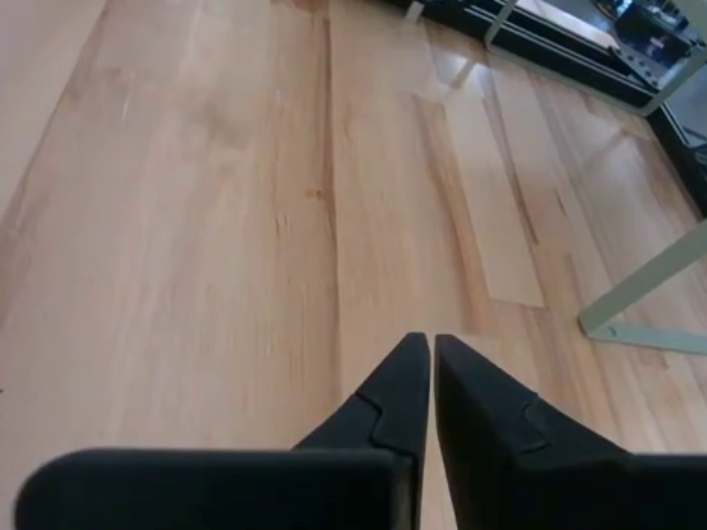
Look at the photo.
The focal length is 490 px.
| the point at (436, 471) camera distance (inches) | 8 |
| measured depth of the point at (232, 270) (inches) | 9 |
| which farther the point at (706, 229) vs the point at (165, 76) | point at (165, 76) |
